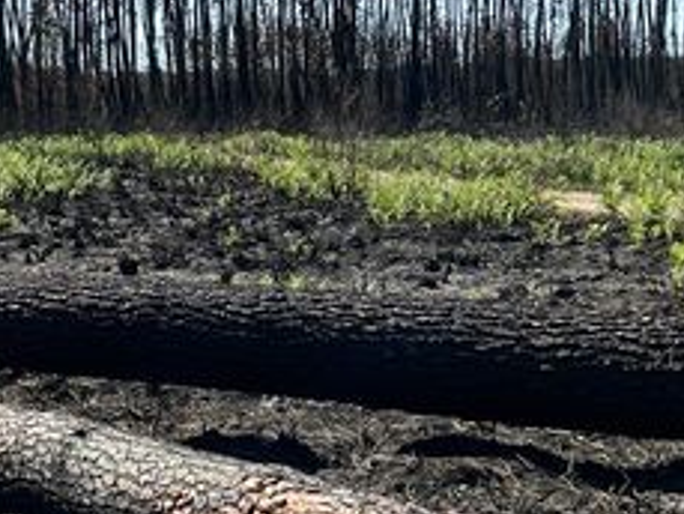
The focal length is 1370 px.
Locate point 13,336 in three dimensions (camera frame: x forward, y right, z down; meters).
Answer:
(6.12, -1.50, 0.36)

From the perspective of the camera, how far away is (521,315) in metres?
5.85

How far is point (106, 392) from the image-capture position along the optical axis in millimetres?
6596

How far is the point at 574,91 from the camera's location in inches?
2085

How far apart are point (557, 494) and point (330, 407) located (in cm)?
149

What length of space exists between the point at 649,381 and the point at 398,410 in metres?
1.09

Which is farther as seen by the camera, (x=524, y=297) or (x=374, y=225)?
(x=374, y=225)

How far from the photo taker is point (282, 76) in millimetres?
50204

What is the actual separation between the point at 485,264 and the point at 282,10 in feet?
141

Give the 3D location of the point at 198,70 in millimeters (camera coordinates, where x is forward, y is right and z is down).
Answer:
(50502, -5300, -6914)

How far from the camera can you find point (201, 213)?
14.3m

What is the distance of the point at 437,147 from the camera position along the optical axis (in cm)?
2495

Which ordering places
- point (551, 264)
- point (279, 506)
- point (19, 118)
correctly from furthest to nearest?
point (19, 118), point (551, 264), point (279, 506)

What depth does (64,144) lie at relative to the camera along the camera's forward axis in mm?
22848

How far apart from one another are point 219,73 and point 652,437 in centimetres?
4702

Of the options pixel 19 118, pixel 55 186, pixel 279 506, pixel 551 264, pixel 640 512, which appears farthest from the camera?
pixel 19 118

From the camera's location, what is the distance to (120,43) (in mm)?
49129

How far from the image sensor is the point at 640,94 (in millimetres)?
52683

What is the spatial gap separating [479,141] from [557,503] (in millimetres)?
24833

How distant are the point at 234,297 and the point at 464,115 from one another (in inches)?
1698

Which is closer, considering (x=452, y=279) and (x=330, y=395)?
(x=330, y=395)

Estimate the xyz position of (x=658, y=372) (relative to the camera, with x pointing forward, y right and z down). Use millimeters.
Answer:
(5471, 1201, 443)
